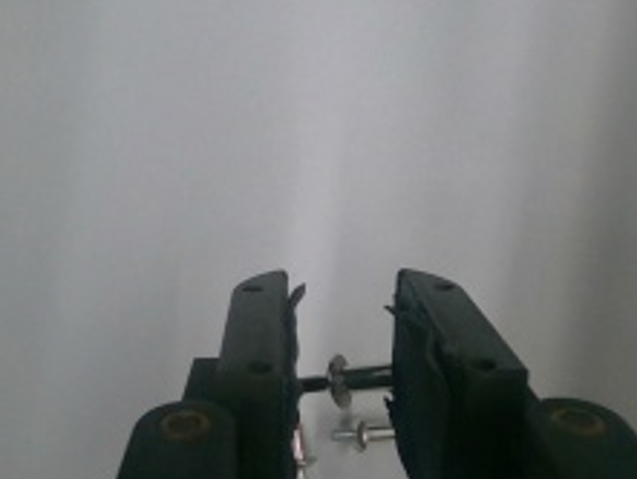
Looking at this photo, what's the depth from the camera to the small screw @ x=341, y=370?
15.5 cm
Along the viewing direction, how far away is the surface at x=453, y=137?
15.7 cm
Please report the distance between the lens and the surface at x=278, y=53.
15.5 cm
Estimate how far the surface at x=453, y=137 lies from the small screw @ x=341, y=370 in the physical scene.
6.4 cm
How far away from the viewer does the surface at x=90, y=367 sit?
15.1 cm
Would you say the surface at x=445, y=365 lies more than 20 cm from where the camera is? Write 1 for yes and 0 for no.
0
